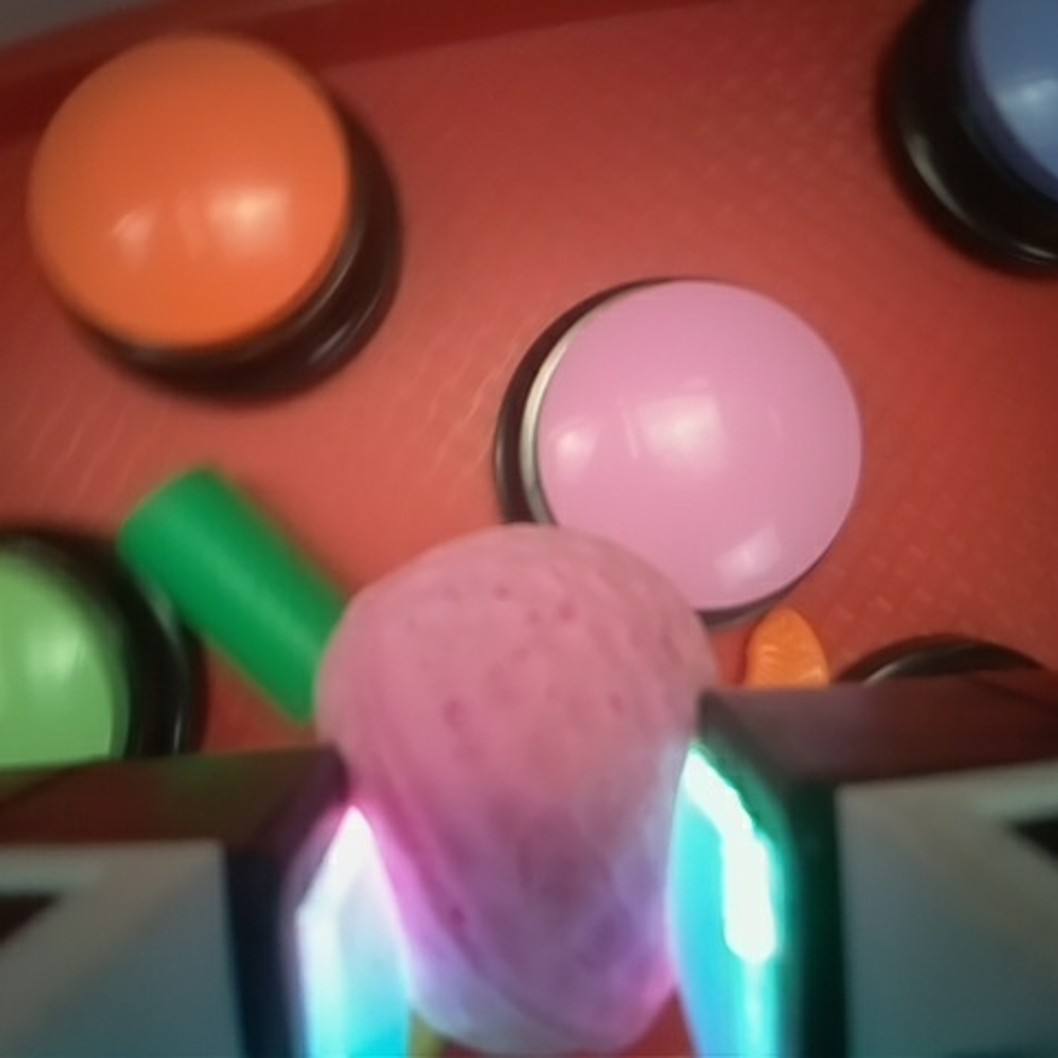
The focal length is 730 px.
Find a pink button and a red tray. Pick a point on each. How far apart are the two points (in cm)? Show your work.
Pink button: pixel (693, 437), depth ≈ 15.5 cm
Red tray: pixel (523, 179), depth ≈ 18.7 cm
Gap across the image ≈ 8.1 cm
Depth gap = 18.7 - 15.5 = 3.2 cm
Straight-line distance = √(gap across the image² + depth gap²) = √(8.1² + 3.2²) = 8.7 cm
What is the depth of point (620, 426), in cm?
15.4
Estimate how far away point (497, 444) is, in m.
0.18
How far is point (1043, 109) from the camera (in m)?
0.16
